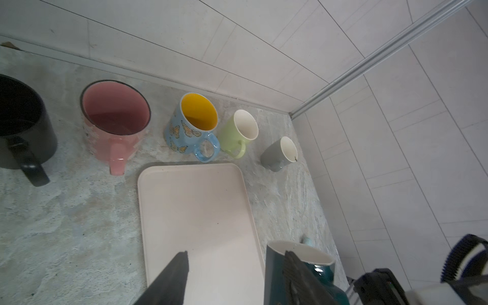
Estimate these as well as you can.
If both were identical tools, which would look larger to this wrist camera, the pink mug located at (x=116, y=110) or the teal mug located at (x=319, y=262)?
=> the teal mug
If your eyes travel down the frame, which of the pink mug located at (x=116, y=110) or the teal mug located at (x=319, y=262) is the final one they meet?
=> the teal mug
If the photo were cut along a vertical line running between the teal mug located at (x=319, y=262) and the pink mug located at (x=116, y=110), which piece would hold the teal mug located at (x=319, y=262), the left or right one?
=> right
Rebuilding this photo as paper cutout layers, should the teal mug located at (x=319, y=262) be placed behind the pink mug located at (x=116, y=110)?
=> no
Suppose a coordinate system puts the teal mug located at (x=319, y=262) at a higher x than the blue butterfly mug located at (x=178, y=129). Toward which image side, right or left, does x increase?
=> right
